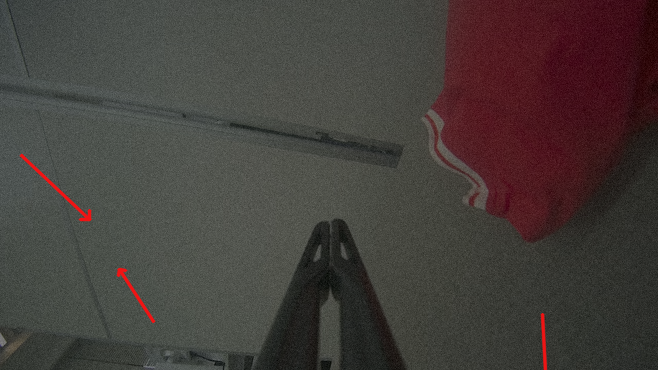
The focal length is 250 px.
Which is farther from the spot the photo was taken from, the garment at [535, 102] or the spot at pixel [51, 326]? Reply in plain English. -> The spot at pixel [51, 326] is the farther one.
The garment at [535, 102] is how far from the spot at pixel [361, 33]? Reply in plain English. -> Around 23.4 in.
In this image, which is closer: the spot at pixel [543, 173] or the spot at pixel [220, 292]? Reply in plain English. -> The spot at pixel [543, 173] is nearer.
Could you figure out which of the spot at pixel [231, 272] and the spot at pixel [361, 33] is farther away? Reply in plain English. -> Probably the spot at pixel [231, 272].
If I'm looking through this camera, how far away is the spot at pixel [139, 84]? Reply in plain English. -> The camera is 23.4 in from the spot at pixel [139, 84].
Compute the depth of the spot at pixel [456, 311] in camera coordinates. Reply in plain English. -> It's 8.6 in away.
